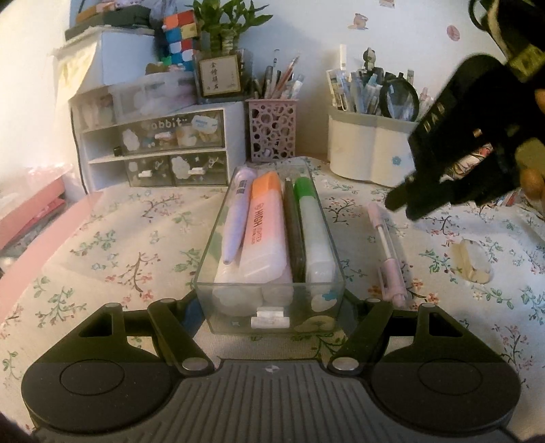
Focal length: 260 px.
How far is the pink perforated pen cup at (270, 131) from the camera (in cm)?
37.6
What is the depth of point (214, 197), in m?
0.273
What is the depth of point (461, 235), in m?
0.210
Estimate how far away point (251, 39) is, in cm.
32.1
